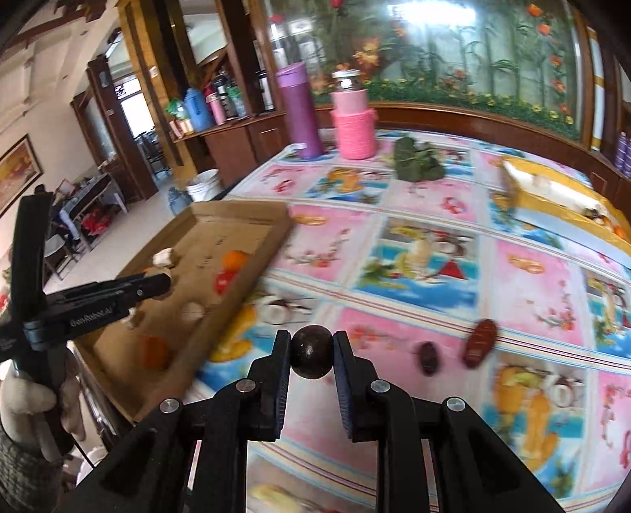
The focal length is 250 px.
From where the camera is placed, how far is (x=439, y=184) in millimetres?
368

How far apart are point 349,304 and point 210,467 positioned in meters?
0.200

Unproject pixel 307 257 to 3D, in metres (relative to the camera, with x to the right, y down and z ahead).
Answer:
(-0.009, 0.001, 0.290)

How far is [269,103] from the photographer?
4.696 ft

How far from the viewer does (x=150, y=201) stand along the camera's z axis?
2933 millimetres

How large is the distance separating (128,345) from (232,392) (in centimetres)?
26.4

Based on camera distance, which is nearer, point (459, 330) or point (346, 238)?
point (459, 330)

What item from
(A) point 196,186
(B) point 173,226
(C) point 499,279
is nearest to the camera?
(C) point 499,279

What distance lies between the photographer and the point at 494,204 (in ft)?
1.003

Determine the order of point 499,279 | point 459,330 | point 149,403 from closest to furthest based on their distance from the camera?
point 149,403, point 459,330, point 499,279

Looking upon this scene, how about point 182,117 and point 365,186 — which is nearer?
point 365,186

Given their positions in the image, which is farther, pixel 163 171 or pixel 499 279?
pixel 163 171

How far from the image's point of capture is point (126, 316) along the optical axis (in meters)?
0.135

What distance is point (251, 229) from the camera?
1.157 feet

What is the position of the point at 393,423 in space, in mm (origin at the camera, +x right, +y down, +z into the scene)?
(21, 44, 54)

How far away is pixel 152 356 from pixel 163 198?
336.4 cm

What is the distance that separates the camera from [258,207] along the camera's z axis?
338mm

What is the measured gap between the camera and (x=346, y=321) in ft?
0.713

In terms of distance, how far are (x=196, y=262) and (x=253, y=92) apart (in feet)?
5.039

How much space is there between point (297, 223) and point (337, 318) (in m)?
0.168

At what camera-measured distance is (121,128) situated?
7.753 ft

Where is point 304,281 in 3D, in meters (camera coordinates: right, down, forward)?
(-0.012, 0.026, 0.263)

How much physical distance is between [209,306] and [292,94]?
0.437m
